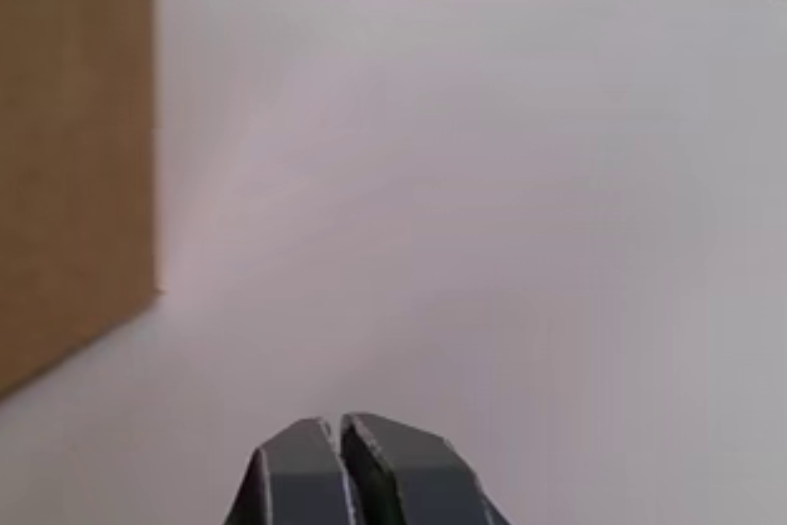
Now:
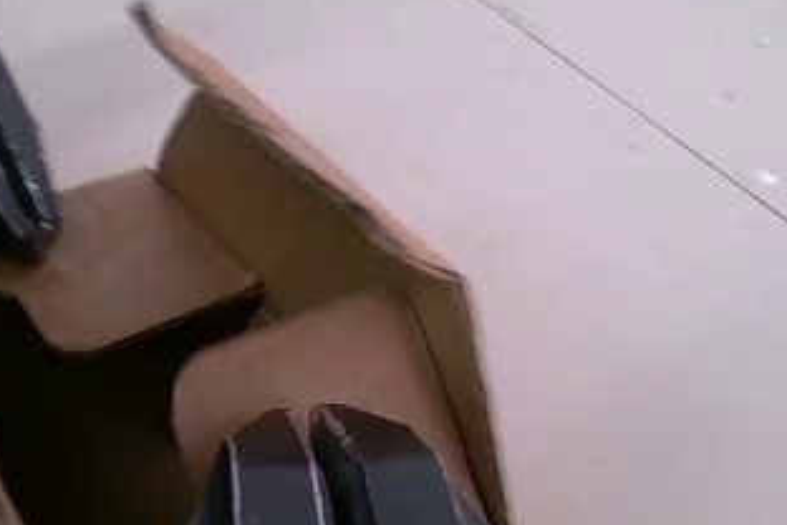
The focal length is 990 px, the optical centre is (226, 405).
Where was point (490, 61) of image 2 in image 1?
out of view
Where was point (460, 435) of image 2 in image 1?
moved
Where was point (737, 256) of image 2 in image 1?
out of view
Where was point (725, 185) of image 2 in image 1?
out of view
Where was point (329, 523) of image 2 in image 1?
on the gripper
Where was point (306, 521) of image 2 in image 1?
on the gripper
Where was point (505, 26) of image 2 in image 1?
out of view
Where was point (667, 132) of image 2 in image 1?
out of view
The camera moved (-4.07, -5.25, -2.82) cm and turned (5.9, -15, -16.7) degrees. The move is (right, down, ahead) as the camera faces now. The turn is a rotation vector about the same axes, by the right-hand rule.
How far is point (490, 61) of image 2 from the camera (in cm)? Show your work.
Same point in image 1: out of view, so can't triangulate
Depth by eye ≈ 31.7 cm
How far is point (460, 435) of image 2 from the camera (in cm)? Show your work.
Same point in image 1: it moved, so can't triangulate
Depth by eye ≈ 11.4 cm
